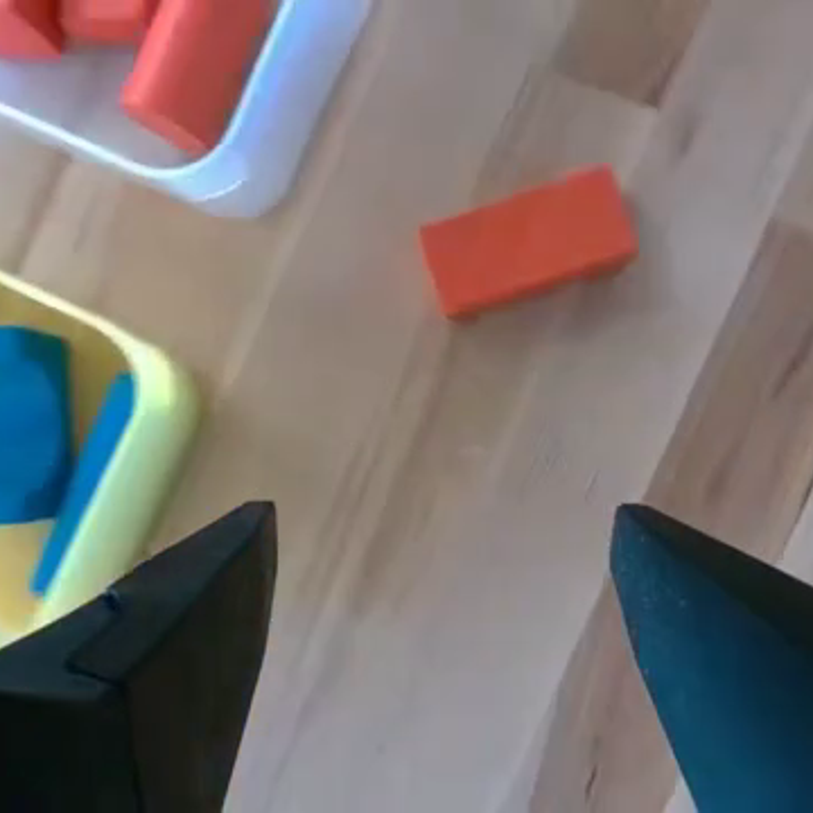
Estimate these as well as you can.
Prompt: Along the image's horizontal, which way should someone push the red-orange block at 549,238 to move it toward the red-orange bar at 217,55, left or right?
A: left
B: right
Response: A

Prompt: If the image is read out row by row starting from the top, is the red-orange bar reached after the red-orange block at 549,238?
A: yes
B: no
Response: B

Prompt: If a spotlight sweeping sideways lit the red-orange bar first and then the red-orange block at 549,238, which way was it moving, right or left?
A: left
B: right
Response: B

Prompt: Cropping in from just one edge, from which edge, top or bottom, would the red-orange block at 549,238 survive longer than the red-orange bar?
A: top
B: bottom
Response: A

